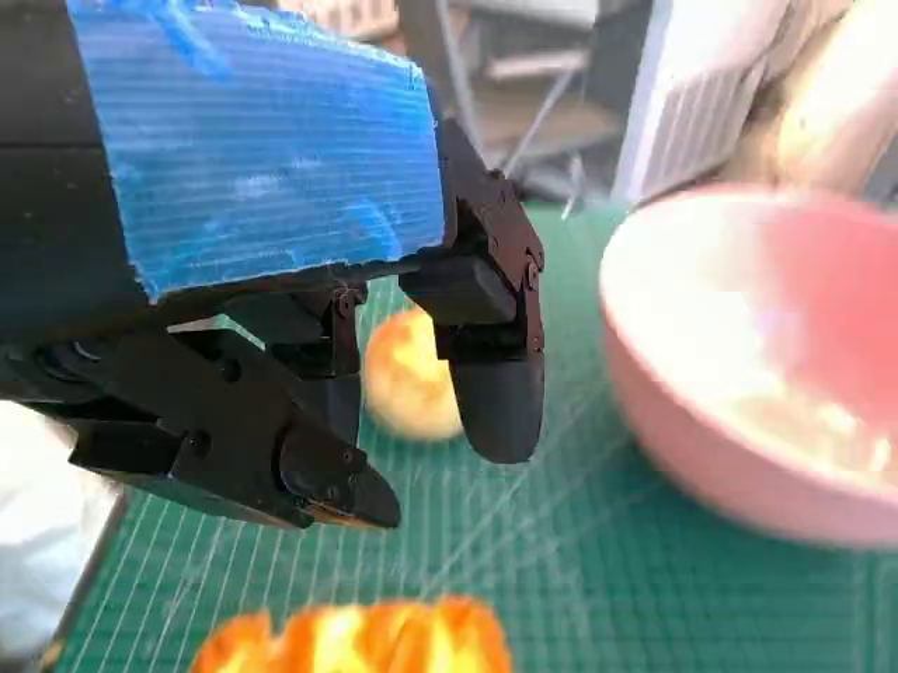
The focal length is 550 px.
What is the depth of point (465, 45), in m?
1.100
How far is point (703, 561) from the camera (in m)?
0.248
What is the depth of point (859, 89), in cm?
219.9
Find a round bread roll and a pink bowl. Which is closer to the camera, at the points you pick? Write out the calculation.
Round bread roll: at (410, 396), depth ≈ 27.5 cm
Pink bowl: at (749, 302), depth ≈ 32.0 cm
Comparison: 27.5 < 32.0
Closer to the camera: round bread roll
